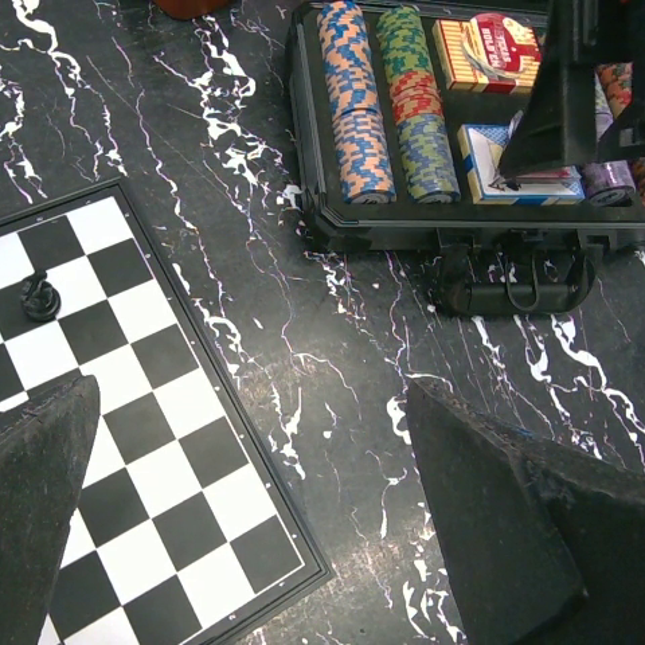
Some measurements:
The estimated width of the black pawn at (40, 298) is 2.2 cm.
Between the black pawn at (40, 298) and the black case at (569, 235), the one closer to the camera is the black pawn.
